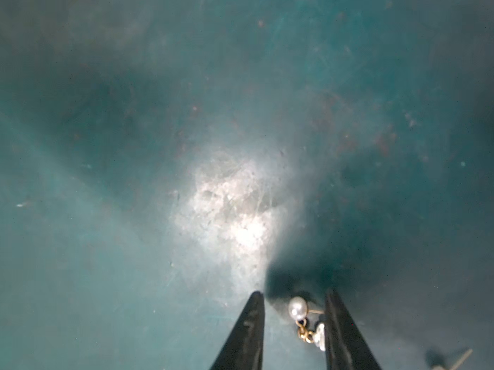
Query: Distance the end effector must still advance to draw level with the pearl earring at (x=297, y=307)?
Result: 7 millimeters
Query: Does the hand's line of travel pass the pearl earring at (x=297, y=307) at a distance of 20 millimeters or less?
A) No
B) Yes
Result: B
